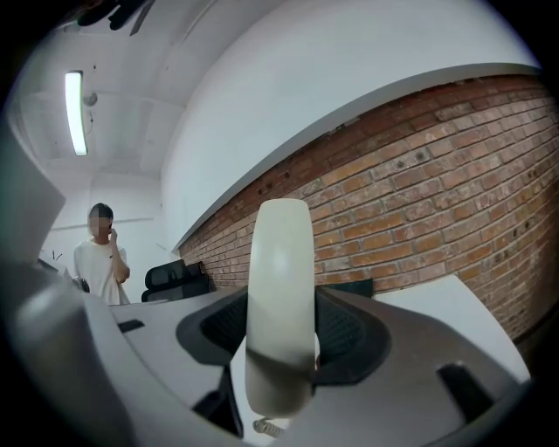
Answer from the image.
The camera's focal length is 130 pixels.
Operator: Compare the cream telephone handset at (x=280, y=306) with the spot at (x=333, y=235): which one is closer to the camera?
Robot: Going with the cream telephone handset at (x=280, y=306).
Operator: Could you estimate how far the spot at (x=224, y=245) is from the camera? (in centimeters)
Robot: Approximately 103.5 centimeters.
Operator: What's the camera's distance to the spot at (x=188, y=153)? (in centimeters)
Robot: Maybe 110.9 centimeters.
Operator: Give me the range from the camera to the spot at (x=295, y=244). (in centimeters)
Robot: Estimated at 9.7 centimeters.
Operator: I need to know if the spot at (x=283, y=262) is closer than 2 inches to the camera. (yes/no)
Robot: No
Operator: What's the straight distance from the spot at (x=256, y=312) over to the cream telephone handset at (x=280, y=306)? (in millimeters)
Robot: That's roughly 17 millimeters.
